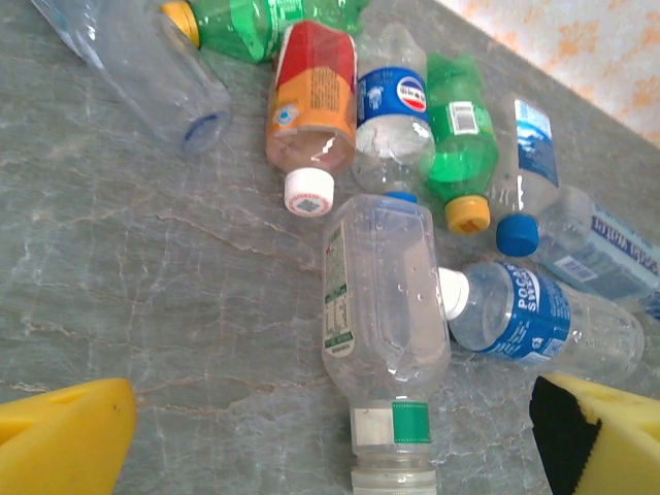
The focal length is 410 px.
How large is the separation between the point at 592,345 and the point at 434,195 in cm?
15.1

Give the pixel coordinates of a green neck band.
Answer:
[410,423]

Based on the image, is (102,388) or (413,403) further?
(413,403)

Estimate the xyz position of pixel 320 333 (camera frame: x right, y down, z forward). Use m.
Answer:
(-0.003, 0.051, 0.245)

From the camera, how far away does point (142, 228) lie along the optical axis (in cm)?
22.7

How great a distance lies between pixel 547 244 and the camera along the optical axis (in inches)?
12.90

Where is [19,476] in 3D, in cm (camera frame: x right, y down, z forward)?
(-4.8, 3.6, 6.3)

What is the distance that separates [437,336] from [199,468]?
13.3 centimetres

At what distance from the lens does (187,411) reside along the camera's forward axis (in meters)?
0.20

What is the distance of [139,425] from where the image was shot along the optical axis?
0.19 meters

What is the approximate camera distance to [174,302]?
218 millimetres

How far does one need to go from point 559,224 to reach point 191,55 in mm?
289

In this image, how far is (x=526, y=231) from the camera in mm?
304

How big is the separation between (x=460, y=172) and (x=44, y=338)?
0.904 ft

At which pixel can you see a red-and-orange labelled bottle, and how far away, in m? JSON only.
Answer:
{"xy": [309, 99], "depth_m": 0.247}

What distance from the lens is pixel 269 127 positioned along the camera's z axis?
254mm

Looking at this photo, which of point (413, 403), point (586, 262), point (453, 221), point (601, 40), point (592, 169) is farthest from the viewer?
point (601, 40)

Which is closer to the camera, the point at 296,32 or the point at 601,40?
the point at 296,32

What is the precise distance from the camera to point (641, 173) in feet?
1.73

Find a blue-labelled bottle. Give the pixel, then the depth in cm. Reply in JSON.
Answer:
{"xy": [525, 315], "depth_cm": 23.8}
